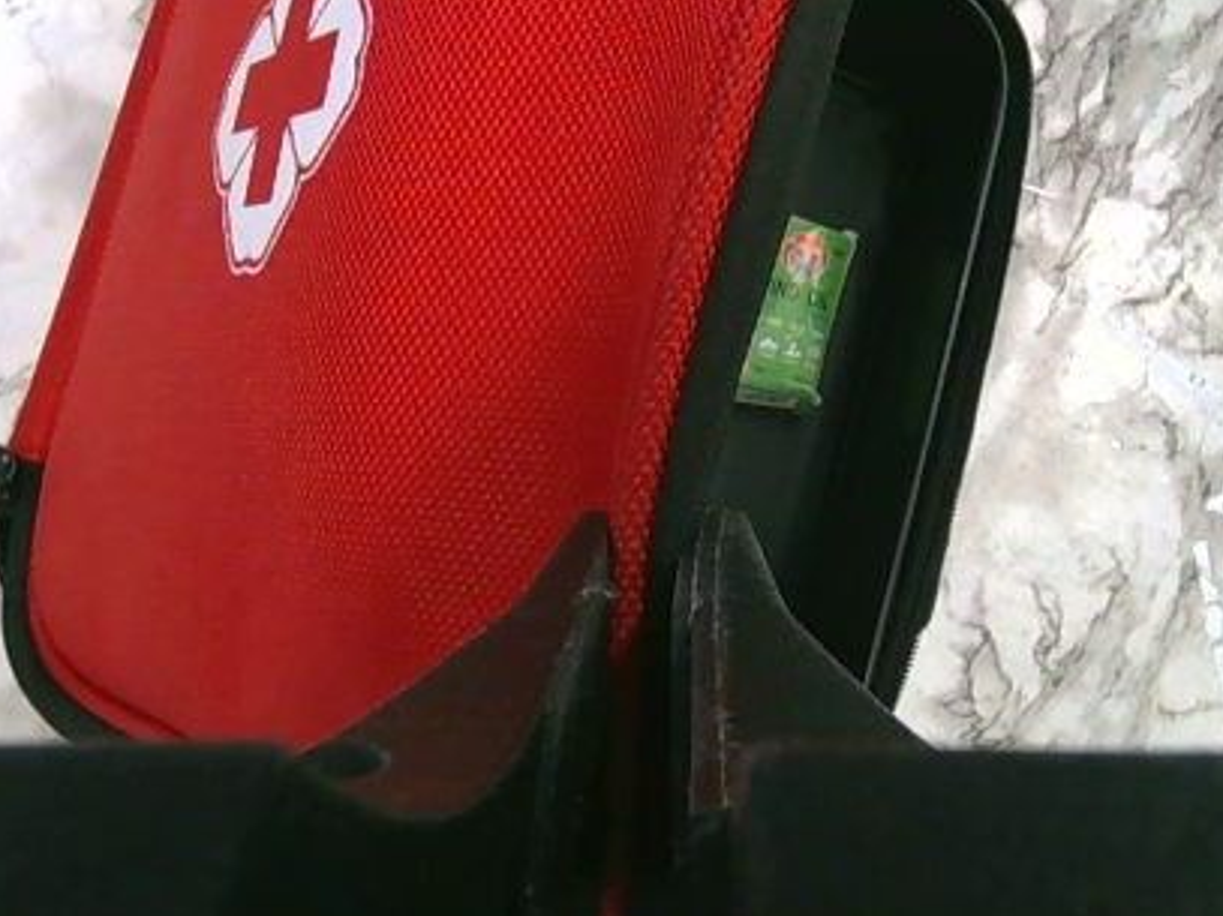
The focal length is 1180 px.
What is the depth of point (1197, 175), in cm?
43.8
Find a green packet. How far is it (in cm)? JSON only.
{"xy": [812, 259], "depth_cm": 36.4}
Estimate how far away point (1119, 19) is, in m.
0.440
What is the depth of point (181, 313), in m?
0.222
